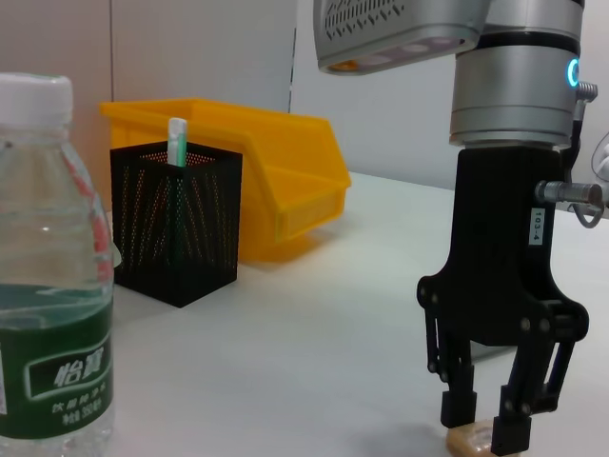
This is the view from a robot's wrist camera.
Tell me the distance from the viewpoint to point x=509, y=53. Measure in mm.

~253 mm.

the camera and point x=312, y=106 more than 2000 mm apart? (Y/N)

N.

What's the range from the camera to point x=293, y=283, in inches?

~19.8 in.

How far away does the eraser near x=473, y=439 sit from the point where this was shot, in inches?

~11.9 in.

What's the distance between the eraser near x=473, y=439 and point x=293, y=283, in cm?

~23.0 cm.

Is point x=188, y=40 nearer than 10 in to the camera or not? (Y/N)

N.

